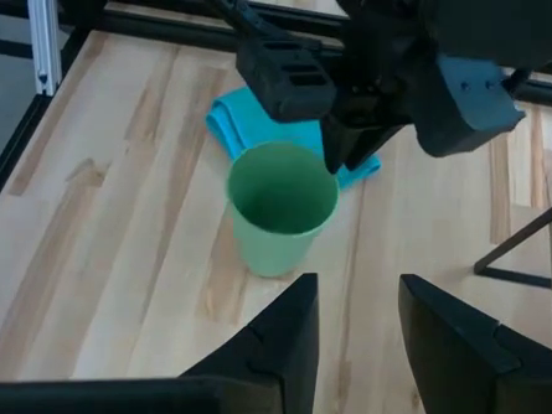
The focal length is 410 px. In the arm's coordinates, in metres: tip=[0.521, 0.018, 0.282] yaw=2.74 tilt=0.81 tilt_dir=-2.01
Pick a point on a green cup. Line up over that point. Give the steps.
Green cup: at (280, 205)
Going straight down, the gripper lands at: (328, 379)
Gap right in the picture ≈ -0.049 m
Gap up in the picture ≈ 0.152 m
Picture right, in the arm's axes = (cos(yaw), sin(yaw)) = (cos(2.74), sin(2.74)) = (-0.920, 0.391)
Picture up, in the arm's axes = (-sin(yaw), cos(yaw)) = (-0.391, -0.920)
Move = gap right × picture right + gap up × picture up = -0.049 × (-0.920, 0.391) + 0.152 × (-0.391, -0.920) = (-0.014, -0.159) m
Target = tip + move = (0.521, 0.018) + (-0.014, -0.159) = (0.507, -0.141) m
Length of the move = √((-0.014)² + (-0.159)²) = 0.160 m
Lined up to begin with (within 0.02 m)? 0.160 ≥ 0.02, so no
